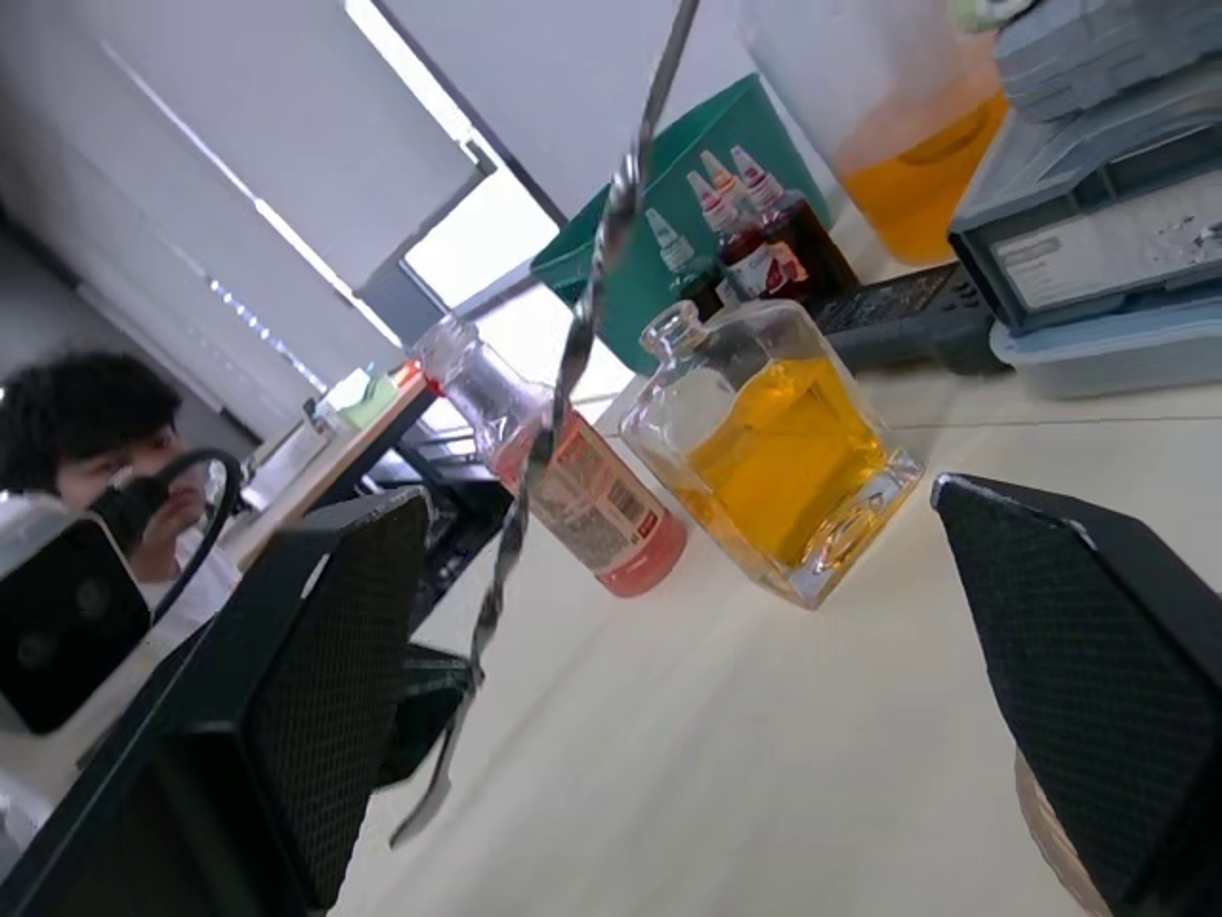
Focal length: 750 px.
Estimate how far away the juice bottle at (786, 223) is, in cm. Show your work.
Actual size: about 3.3 cm
Opposite edges: (769, 235), (810, 208)
Size in pixels = sqrt((810 - 769)^2 + (235 - 208)^2) = 49 px
Distance = focal length * actual size / size in pixels = 750 * 3.3 / 49 = 50.5 cm
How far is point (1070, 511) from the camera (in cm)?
7.8
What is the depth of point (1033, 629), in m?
0.08
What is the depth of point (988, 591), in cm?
9.0
